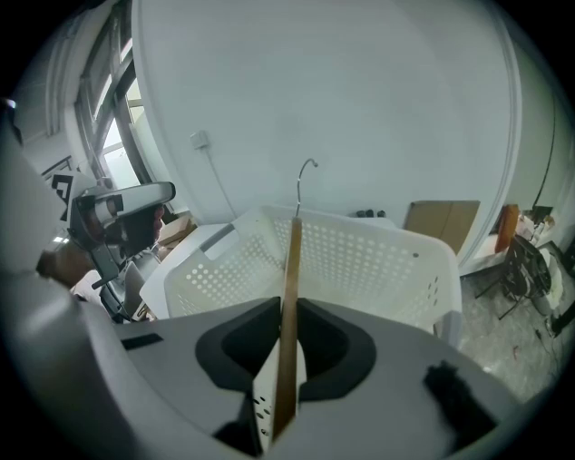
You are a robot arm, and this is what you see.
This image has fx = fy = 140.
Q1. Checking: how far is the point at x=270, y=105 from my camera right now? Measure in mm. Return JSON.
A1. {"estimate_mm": 457}

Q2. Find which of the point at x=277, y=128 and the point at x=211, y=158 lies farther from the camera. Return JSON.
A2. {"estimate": "point at x=211, y=158"}

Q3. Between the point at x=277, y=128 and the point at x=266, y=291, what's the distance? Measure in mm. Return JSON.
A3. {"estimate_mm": 637}

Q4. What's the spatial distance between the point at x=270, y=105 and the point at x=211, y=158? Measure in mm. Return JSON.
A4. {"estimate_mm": 419}

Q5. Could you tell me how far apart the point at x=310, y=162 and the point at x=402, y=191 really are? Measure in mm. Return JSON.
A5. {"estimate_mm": 494}

